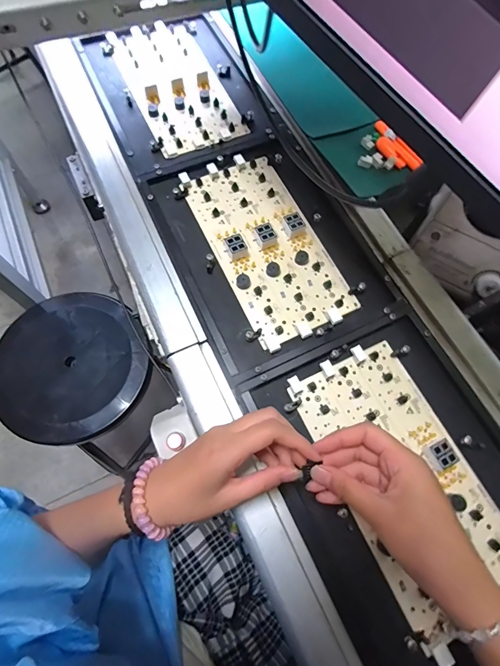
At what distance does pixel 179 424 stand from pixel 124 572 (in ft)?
0.881

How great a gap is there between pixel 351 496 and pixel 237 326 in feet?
0.701

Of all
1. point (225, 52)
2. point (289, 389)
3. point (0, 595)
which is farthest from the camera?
point (225, 52)

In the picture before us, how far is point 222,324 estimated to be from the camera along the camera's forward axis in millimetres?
396

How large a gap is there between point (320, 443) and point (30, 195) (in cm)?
154.8

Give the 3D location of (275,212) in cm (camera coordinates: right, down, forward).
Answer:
(3.4, -16.0, 45.3)

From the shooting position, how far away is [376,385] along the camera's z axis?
38.0 centimetres

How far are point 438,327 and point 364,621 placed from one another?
29.9 centimetres

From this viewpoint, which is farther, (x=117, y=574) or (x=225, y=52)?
(x=225, y=52)

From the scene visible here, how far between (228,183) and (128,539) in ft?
1.750

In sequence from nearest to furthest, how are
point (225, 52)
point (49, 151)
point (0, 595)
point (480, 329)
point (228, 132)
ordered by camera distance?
1. point (0, 595)
2. point (480, 329)
3. point (228, 132)
4. point (225, 52)
5. point (49, 151)

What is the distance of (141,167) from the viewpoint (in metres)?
0.462

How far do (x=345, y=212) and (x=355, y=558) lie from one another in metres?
0.393

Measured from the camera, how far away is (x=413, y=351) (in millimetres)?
394

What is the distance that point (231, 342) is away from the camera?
0.387m

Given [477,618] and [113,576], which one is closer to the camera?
[477,618]

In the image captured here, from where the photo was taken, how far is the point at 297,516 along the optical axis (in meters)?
0.332

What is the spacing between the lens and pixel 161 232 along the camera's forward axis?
16.88 inches

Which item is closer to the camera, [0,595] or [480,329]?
[0,595]

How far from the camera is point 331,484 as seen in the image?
0.867ft

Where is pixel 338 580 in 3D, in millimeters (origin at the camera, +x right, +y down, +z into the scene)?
(82, 230, 317)

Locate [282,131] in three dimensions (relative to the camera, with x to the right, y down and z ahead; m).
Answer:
(0.048, -0.292, 0.494)

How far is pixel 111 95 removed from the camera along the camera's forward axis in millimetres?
506
